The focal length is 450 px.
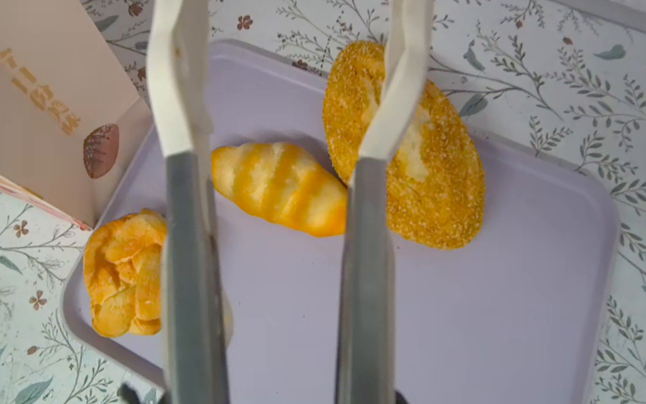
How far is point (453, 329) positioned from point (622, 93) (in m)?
0.248

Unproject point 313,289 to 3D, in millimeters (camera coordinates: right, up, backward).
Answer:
(-10, -63, -359)

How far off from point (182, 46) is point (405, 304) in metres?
0.296

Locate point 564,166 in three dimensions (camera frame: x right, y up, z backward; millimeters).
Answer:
(198, 30, -389)

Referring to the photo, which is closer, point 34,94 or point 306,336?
point 34,94

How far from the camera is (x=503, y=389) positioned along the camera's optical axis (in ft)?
1.122

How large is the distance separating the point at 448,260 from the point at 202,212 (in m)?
0.309

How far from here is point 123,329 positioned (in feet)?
1.034

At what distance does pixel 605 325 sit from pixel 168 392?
0.368 metres

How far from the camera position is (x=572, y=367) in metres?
0.346

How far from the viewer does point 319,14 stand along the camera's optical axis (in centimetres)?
43.0

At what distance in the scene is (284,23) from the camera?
1.407ft

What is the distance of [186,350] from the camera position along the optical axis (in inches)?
3.01

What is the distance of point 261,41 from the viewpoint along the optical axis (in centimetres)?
42.3

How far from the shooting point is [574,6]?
43.4cm

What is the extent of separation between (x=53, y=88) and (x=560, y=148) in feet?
1.291

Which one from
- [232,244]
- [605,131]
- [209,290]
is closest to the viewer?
[209,290]

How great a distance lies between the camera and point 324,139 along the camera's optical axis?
15.28 inches

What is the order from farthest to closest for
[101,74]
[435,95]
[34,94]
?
[435,95]
[101,74]
[34,94]

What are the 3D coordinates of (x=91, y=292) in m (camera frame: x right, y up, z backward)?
(-0.170, -0.061, -0.319)

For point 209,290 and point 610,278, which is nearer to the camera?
point 209,290

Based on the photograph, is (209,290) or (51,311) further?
(51,311)
